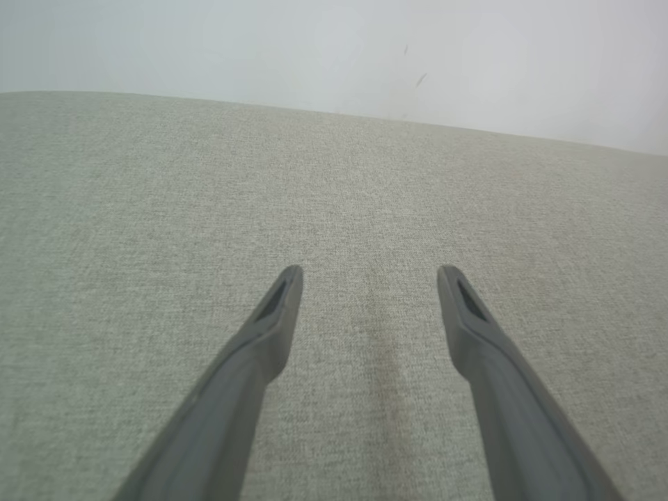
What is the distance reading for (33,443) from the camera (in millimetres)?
110

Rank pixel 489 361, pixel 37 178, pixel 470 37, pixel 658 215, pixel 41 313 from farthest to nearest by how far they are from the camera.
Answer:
1. pixel 470 37
2. pixel 658 215
3. pixel 37 178
4. pixel 41 313
5. pixel 489 361

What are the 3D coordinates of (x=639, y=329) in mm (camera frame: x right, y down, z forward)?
(159, 42, 161)

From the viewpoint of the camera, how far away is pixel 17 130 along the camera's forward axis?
0.786ft

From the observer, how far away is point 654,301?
175 millimetres

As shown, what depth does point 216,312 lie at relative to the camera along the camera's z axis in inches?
5.74

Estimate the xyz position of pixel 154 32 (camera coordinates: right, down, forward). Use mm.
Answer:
(-218, -266, 413)

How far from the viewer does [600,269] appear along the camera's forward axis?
0.617 ft

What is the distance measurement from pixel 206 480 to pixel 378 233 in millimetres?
147

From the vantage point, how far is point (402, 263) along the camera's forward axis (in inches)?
6.85

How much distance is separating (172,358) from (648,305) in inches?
9.48

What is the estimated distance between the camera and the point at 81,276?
0.500ft

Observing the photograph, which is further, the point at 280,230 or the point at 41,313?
the point at 280,230

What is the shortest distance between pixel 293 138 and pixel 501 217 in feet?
0.533

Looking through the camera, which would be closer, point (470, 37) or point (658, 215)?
point (658, 215)

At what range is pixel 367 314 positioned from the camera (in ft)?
0.494

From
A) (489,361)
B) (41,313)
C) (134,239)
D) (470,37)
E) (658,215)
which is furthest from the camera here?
(470,37)

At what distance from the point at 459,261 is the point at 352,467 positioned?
112 mm

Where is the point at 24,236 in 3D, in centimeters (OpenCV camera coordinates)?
(-14.6, -0.7, 16.7)

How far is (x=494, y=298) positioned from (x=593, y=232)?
11.5 centimetres

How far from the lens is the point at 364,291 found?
0.521 ft

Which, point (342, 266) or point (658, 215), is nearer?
point (342, 266)

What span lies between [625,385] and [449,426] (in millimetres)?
90
